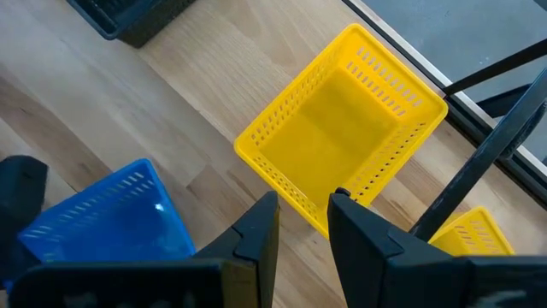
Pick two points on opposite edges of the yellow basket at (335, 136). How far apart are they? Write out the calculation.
Physical span ~ 11.5 cm
Edge pixels: (292, 82), (392, 176)
Apparent span = sqrt((392 - 292)**2 + (176 - 82)**2) = 137 px
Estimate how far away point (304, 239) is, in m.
0.33
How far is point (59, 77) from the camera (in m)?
0.31
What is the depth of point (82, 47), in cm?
31.8
